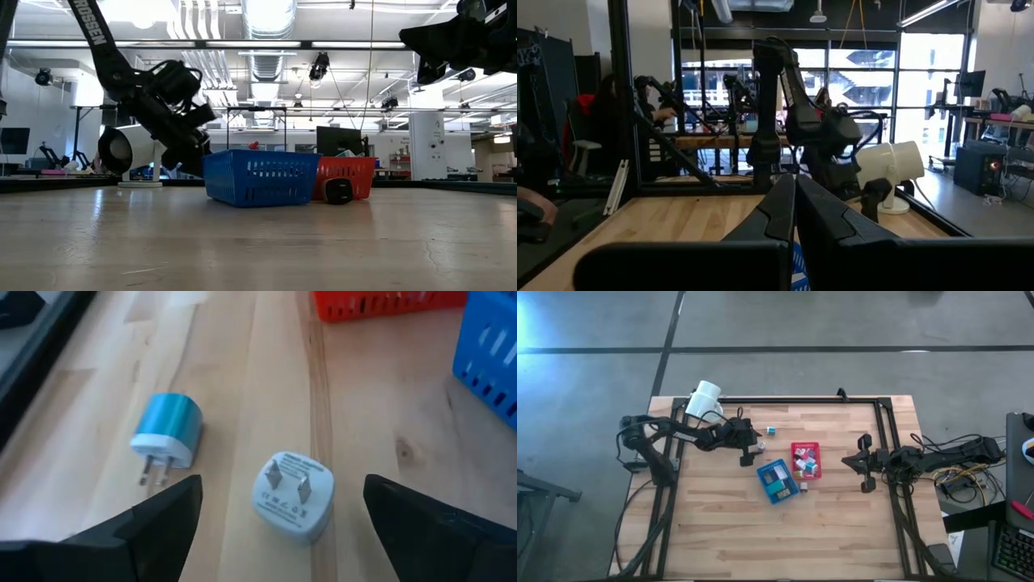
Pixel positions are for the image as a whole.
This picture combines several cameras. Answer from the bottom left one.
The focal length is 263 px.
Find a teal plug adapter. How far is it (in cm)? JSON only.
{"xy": [168, 432], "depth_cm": 13.7}
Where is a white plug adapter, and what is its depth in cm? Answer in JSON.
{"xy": [294, 496], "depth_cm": 10.2}
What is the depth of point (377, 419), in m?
0.146
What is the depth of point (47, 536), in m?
0.154
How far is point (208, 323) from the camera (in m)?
0.217
